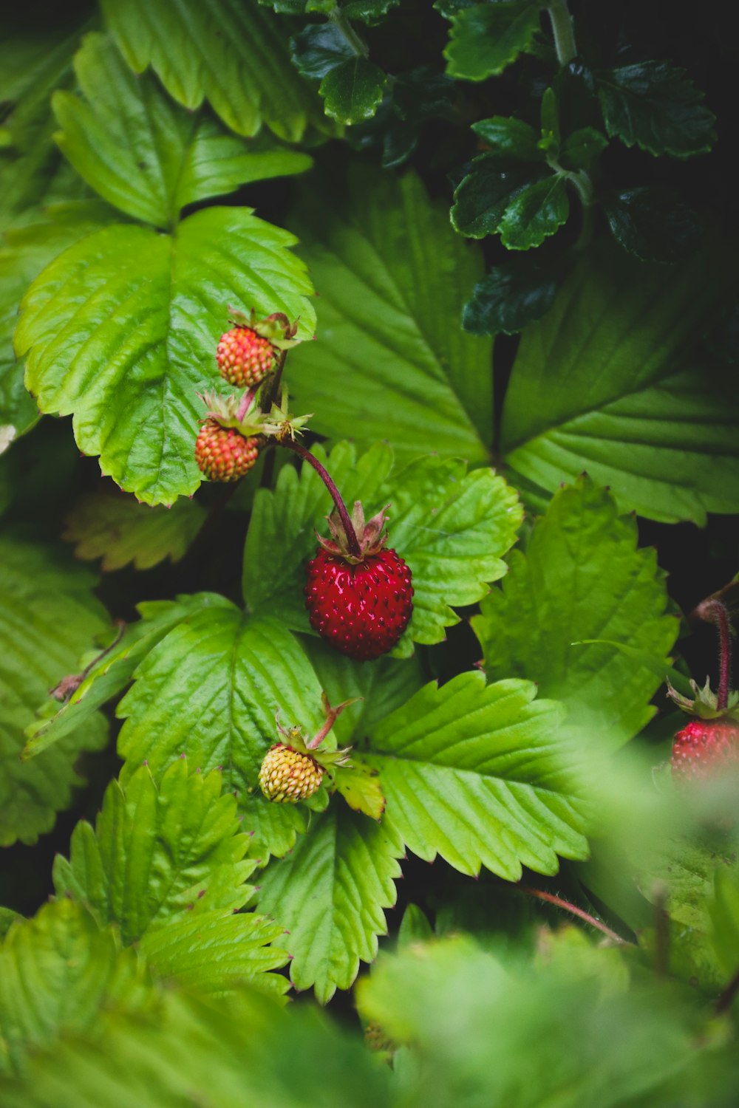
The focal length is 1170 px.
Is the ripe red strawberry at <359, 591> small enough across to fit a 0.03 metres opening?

Yes.

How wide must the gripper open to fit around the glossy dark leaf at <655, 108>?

0.012 metres wide.

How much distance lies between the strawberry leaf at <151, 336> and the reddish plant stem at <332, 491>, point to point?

The distance is about 0.035 metres.

